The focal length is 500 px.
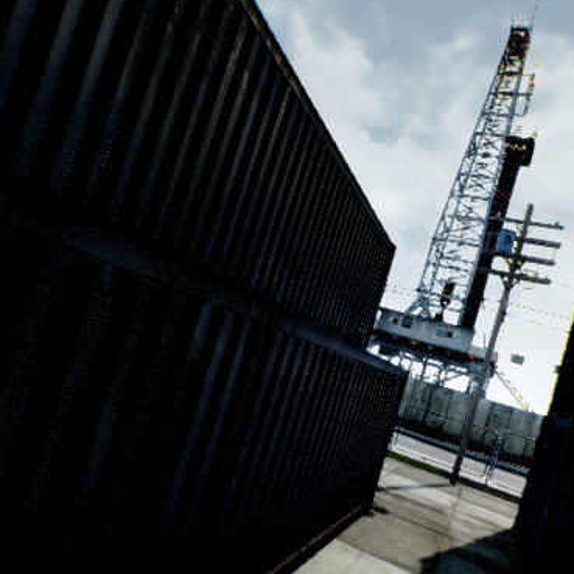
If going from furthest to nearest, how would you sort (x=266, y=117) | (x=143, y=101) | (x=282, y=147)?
(x=282, y=147) → (x=266, y=117) → (x=143, y=101)

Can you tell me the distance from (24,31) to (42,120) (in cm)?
52

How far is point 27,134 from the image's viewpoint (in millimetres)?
3431

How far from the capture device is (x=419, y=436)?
30.2 meters

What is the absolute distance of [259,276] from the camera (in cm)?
679

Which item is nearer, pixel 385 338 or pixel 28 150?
pixel 28 150

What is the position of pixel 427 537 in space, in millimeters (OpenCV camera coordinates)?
(2736, 4895, 9327)

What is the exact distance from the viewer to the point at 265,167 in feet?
20.7

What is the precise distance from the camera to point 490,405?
31229 mm

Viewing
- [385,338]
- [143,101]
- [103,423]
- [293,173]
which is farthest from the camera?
[385,338]

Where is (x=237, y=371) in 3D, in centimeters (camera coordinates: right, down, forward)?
(-37, 65, 371)

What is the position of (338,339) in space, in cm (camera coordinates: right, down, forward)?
(60, 63, 569)

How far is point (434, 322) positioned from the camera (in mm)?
37211

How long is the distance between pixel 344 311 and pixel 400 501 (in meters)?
5.04

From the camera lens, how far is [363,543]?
7.91 meters

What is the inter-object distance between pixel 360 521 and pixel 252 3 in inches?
330

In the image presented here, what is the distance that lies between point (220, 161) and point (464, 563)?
7885mm

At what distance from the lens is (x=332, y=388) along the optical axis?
5.99 meters

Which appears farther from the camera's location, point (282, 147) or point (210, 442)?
point (282, 147)

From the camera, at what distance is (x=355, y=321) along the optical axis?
37.0ft

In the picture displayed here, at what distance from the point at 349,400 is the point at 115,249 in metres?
5.05

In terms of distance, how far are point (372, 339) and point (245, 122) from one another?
3567 cm

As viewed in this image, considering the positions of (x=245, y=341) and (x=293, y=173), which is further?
(x=293, y=173)
